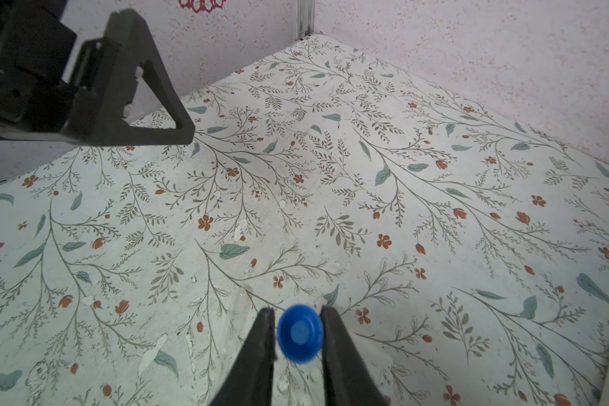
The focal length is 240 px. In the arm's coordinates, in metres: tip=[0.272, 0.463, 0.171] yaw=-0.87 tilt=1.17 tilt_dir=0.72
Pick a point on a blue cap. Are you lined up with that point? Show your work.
Blue cap: at (299, 329)
Going straight down, the gripper lands at: (295, 321)
Gap right in the image ≈ 0.002 m
Gap up in the image ≈ -0.004 m
Image right, in the arm's axes = (cos(yaw), sin(yaw)) = (cos(-0.87), sin(-0.87)) = (0.645, -0.764)
Image up, in the arm's axes = (-sin(yaw), cos(yaw)) = (0.764, 0.645)
Move = gap right × image right + gap up × image up = 0.002 × (0.645, -0.764) + (-0.004) × (0.764, 0.645) = (-0.002, -0.004) m
New position = tip + move = (0.272, 0.463) + (-0.002, -0.004) = (0.270, 0.459) m
Distance to move = √((-0.002)² + (-0.004)²) = 0.004 m
Lined up (within 0.02 m)? 0.004 < 0.02, so yes
